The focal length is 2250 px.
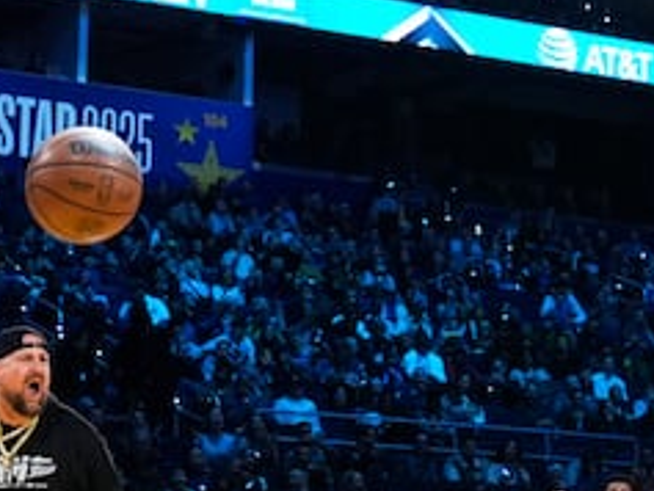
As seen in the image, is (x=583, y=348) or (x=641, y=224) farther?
(x=641, y=224)

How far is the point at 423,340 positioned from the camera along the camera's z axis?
2791 cm

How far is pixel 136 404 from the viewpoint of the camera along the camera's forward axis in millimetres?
22233

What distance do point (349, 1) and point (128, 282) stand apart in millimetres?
9709

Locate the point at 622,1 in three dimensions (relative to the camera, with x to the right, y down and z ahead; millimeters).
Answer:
(5266, -4353, 40103)

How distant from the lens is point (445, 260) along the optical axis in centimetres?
3159

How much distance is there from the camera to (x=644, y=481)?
20.2 m

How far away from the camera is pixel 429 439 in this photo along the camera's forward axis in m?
23.9

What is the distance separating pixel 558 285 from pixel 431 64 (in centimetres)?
689

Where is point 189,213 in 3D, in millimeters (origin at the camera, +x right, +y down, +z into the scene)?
(-1806, -414, 29471)

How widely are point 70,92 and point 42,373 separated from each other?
2552 cm

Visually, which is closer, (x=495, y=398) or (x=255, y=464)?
(x=255, y=464)

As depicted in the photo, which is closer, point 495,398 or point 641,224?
point 495,398

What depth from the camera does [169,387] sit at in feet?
73.6

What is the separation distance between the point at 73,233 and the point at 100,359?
39.8ft

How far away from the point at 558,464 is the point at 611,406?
11.0ft

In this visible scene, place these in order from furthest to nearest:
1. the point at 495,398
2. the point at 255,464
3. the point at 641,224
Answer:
1. the point at 641,224
2. the point at 495,398
3. the point at 255,464

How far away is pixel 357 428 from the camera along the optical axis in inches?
923

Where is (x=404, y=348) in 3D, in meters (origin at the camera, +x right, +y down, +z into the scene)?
(0.95, 1.27, 27.46)

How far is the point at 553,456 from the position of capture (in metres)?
24.5

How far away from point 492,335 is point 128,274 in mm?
5110

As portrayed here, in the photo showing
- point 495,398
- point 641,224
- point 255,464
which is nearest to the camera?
point 255,464

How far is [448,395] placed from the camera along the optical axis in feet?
86.5
